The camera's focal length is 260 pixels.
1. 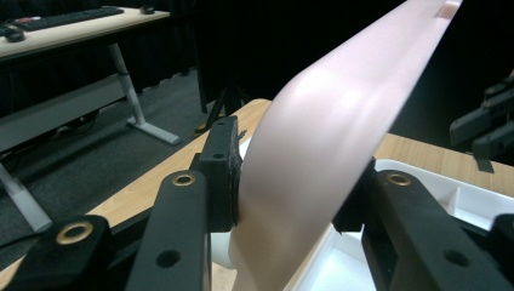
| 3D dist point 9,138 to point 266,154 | 5.5 ft |
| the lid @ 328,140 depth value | 0.2 ft |
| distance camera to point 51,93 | 5.3 ft |
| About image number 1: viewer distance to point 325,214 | 0.2 ft |
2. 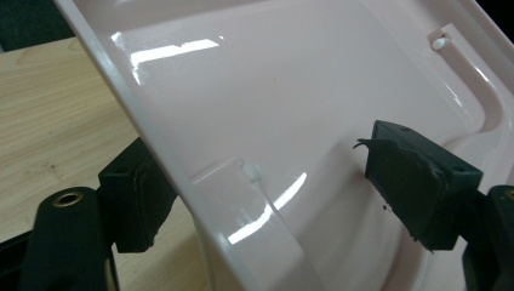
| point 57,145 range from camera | 0.6 ft |
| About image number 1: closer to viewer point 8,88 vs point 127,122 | Point 8,88 |
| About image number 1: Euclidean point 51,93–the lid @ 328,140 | 6.7 ft |
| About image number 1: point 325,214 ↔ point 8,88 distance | 6.3 ft |
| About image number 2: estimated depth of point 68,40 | 0.8 ft |
